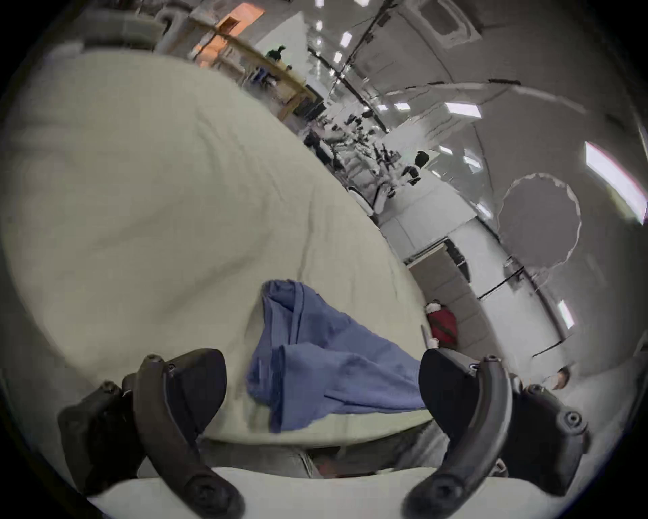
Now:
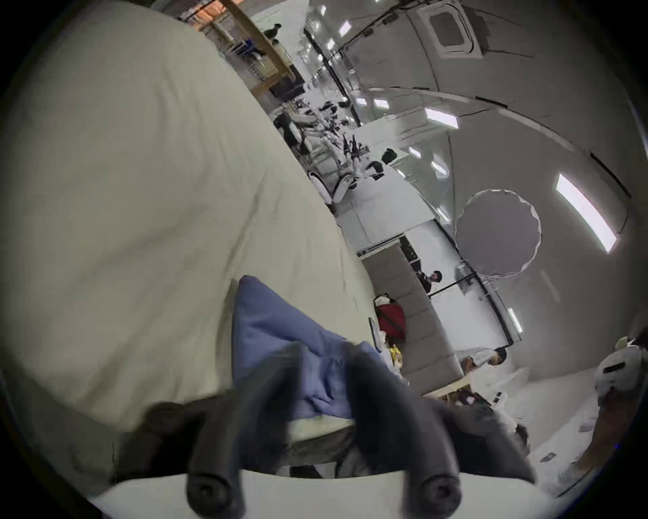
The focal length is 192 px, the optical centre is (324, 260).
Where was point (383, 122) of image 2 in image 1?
[409, 125]
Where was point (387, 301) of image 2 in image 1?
[437, 307]
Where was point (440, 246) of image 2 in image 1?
[486, 245]
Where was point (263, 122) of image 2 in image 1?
[299, 148]
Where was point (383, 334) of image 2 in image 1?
[435, 340]
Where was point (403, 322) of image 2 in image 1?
[454, 328]
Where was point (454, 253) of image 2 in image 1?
[500, 250]
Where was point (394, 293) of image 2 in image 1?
[444, 298]
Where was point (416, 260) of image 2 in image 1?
[463, 262]
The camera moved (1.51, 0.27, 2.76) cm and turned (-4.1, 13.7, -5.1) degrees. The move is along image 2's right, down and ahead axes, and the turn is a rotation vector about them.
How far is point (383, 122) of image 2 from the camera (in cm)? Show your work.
Same point in image 1: (409, 125)
Lens distortion: too large to triangulate
Depth ≈ 477.6 cm
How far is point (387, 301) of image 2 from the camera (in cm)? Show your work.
Same point in image 1: (437, 307)
Lens distortion: too large to triangulate
Depth ≈ 114.1 cm
